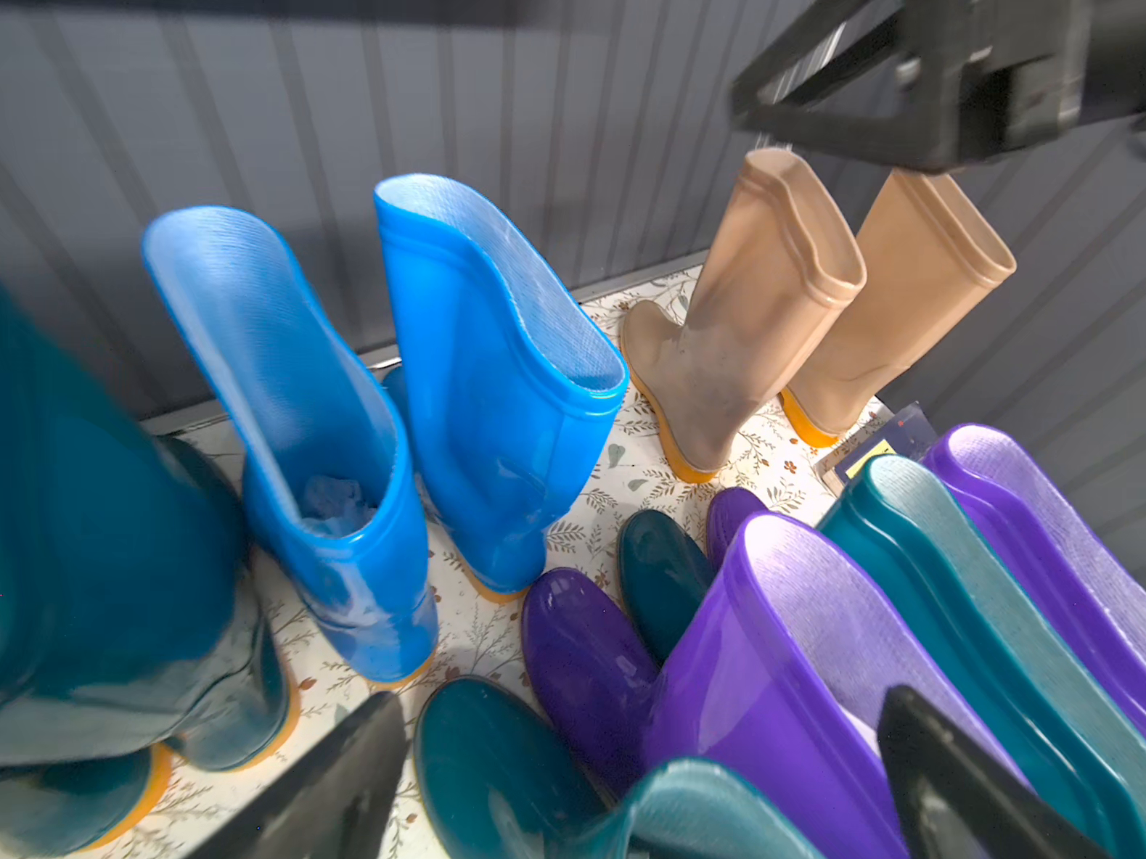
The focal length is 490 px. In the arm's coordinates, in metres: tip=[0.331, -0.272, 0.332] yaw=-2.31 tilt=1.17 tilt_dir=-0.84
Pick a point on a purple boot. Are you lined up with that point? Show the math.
Purple boot: at (756, 678)
Spot straight below the gripper: (541, 812)
Gap right in the picture ≈ 0.060 m
Gap up in the picture ≈ 0.026 m
Picture right, in the arm's axes = (cos(yaw), sin(yaw)) = (cos(-2.31), sin(-2.31)) = (-0.674, -0.739)
Picture up, in the arm's axes = (-sin(yaw), cos(yaw)) = (0.739, -0.674)
Move = gap right × picture right + gap up × picture up = 0.060 × (-0.674, -0.739) + 0.026 × (0.739, -0.674) = (-0.021, -0.062) m
New position = tip + move = (0.331, -0.272) + (-0.021, -0.062) = (0.310, -0.334) m
Distance to move = √((-0.021)² + (-0.062)²) = 0.065 m
Lined up (within 0.02 m)? 0.065 ≥ 0.02, so no
